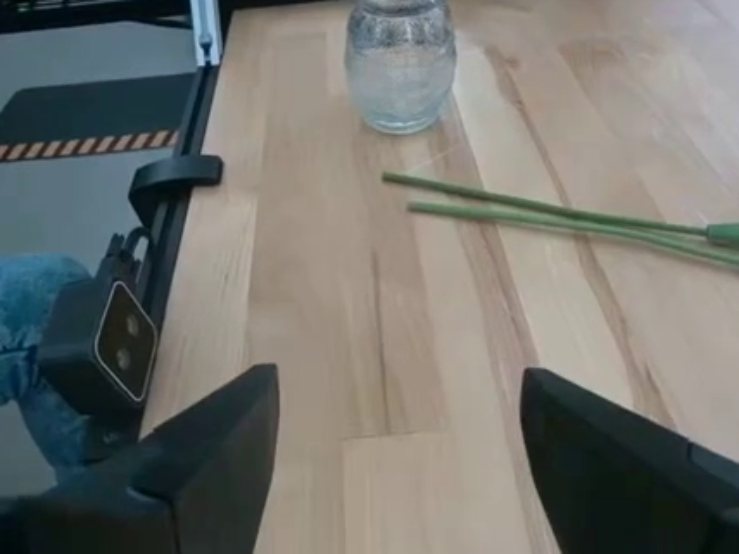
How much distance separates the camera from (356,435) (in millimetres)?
241

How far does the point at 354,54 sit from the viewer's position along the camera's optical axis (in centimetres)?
35.6

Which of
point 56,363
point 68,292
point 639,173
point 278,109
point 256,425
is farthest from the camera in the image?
point 278,109

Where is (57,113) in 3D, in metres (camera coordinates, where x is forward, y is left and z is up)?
(2.067, 1.175, 0.617)

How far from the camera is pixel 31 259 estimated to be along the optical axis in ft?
1.75

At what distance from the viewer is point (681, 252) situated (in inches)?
11.93

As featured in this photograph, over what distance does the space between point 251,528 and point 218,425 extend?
22 mm

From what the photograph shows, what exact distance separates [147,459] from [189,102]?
0.42 meters

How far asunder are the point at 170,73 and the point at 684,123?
7.262 ft

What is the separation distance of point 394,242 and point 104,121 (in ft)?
6.61

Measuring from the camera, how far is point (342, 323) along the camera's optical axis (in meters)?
0.28

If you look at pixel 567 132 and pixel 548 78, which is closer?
pixel 567 132

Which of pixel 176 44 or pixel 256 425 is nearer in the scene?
pixel 256 425

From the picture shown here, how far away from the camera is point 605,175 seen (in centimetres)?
34.8

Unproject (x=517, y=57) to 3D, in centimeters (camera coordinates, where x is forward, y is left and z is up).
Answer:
(45.2, -11.7, 17.5)

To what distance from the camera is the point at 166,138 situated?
189.8 cm

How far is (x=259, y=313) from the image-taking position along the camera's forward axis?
290mm
